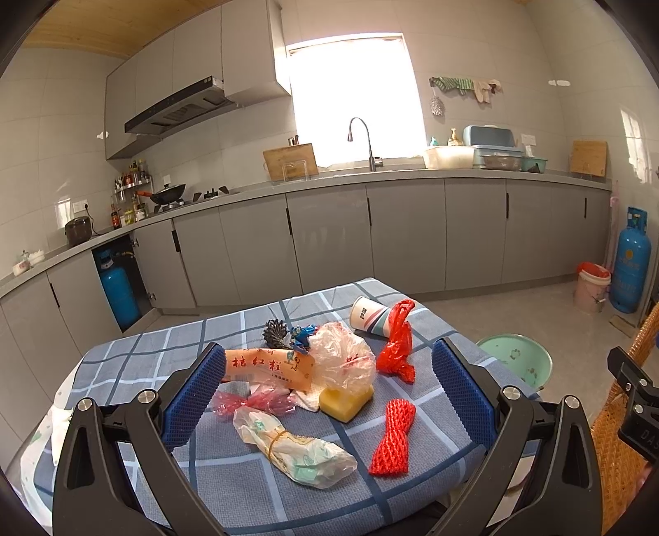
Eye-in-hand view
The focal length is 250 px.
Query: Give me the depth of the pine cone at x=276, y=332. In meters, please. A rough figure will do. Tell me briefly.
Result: Roughly 0.47 m.
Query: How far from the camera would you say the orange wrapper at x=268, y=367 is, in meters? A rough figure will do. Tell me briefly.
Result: Estimated at 0.34 m.
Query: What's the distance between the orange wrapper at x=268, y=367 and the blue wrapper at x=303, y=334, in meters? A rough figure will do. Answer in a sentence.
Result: The distance is about 0.08 m.
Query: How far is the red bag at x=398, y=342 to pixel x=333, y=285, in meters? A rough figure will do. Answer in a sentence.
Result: It comes to 1.11 m.
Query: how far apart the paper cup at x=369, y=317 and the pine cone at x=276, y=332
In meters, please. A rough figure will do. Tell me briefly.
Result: Approximately 0.18 m.
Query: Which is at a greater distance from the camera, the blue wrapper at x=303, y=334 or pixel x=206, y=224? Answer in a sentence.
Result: That's pixel x=206, y=224.
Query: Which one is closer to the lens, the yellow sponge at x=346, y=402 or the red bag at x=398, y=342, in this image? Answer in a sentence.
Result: The yellow sponge is closest.
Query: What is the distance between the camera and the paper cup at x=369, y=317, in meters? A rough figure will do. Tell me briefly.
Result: Roughly 0.45 m.
